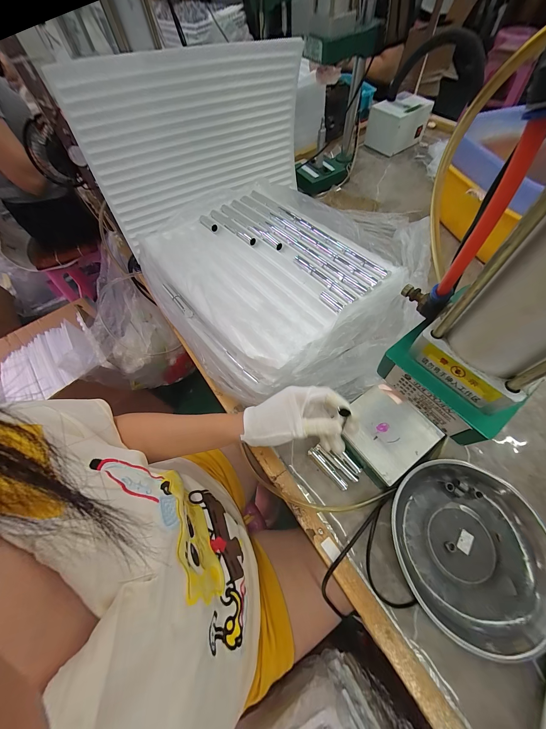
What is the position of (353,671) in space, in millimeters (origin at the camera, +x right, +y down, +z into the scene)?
(140, 536, 440)

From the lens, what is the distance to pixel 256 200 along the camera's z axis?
1.961 ft

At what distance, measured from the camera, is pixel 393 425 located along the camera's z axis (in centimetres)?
39.5

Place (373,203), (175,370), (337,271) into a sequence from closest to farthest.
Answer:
(337,271), (373,203), (175,370)

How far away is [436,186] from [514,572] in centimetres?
48.7

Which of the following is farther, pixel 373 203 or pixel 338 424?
pixel 373 203

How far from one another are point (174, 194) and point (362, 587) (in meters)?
0.821

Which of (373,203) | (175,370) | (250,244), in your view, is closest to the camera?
(250,244)

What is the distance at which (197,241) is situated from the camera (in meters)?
0.546

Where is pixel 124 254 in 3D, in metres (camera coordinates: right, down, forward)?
(-0.441, -0.327, 0.747)

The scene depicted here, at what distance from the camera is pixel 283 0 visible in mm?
818

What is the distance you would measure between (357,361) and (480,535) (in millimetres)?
297

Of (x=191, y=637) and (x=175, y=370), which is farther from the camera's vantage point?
(x=175, y=370)

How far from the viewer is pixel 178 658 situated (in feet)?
0.670

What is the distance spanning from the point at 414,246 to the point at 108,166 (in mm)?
620

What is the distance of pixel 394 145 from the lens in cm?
84.2

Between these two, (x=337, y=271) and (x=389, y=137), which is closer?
(x=337, y=271)

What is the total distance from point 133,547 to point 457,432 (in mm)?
284

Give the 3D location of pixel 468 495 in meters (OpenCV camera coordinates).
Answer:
(0.300, 0.200, 0.385)

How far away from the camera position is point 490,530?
365 mm

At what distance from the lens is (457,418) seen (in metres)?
0.191

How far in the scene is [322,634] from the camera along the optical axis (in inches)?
16.54

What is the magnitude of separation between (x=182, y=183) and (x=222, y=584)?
769mm
